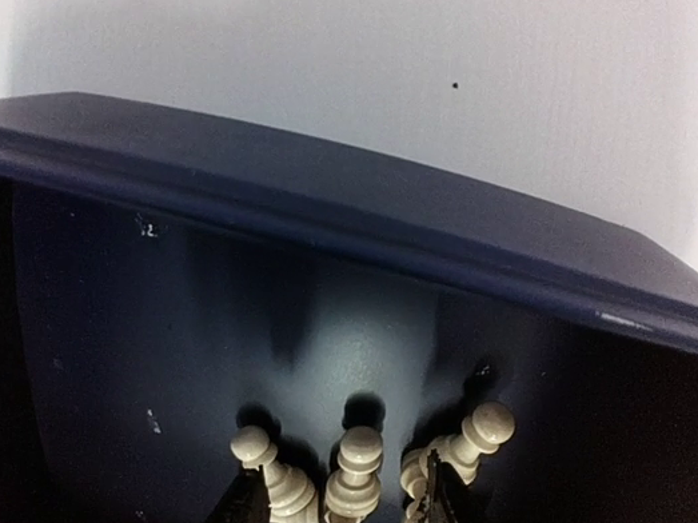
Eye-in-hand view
Nearer to camera: the point at column 383, row 375, or the point at column 259, row 68? Return JSON.
Answer: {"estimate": "point at column 259, row 68"}
How far from the point at column 574, row 79 is the point at column 259, row 68? (in centimeters) Roughly is fine. Return JSON.
Answer: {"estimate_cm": 7}
the depth at the point at column 645, row 78? (in centimeters) Roughly is fine. Return JSON.
Answer: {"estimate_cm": 9}
I want to know how far the point at column 79, row 82 is from the camera. (in centimeters) Roughly is fine. Return JSON.
Answer: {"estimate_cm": 9}
Is the separation between the point at column 126, row 156 and the camera under 3.7 centimetres? Return JSON.
Answer: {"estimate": false}
In this picture, how far from the camera is the point at column 574, row 79? (in centimeters) Roughly is fine. Return JSON.
Answer: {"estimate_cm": 9}
